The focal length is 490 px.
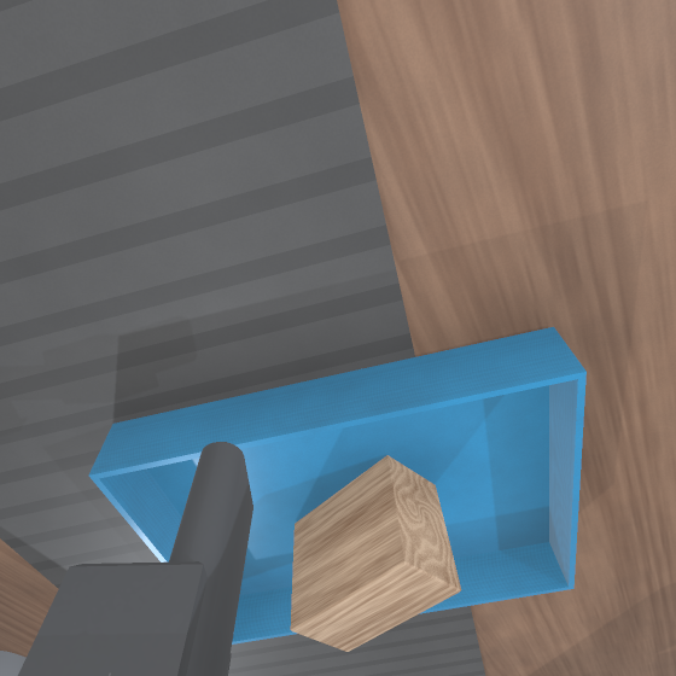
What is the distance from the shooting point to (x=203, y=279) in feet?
0.64

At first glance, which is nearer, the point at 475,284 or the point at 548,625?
the point at 475,284

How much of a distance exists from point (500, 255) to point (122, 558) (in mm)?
281

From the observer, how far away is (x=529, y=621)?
1.223ft

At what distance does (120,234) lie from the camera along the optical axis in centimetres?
18.3

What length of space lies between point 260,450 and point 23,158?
0.520 ft

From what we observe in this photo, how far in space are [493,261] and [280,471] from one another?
15.0 centimetres

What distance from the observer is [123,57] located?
5.92 inches

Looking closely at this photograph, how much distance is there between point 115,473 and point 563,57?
0.759 ft

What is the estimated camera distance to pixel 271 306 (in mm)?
203

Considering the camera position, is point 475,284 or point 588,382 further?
point 588,382

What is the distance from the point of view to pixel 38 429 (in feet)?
0.78

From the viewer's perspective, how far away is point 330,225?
184mm

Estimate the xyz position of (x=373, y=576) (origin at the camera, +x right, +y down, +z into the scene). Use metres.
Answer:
(0.016, 0.104, 0.213)

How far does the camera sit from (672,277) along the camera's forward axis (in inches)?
8.06

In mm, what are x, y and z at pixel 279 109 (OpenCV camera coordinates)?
(-19, -75, 161)

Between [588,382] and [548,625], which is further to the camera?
[548,625]
